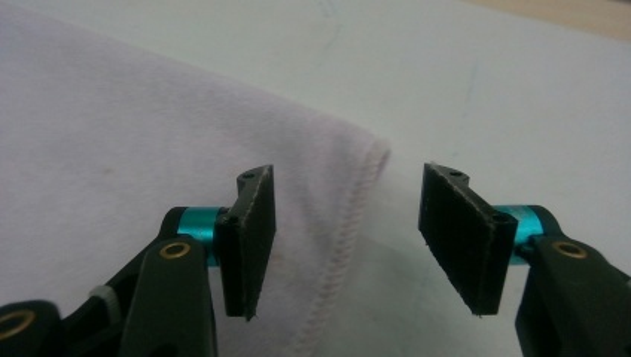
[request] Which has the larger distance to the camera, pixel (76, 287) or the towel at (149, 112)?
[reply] The towel at (149, 112).
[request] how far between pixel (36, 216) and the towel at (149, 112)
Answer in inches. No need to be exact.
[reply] Approximately 2 inches.
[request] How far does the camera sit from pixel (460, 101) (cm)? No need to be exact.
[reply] Approximately 14 centimetres.
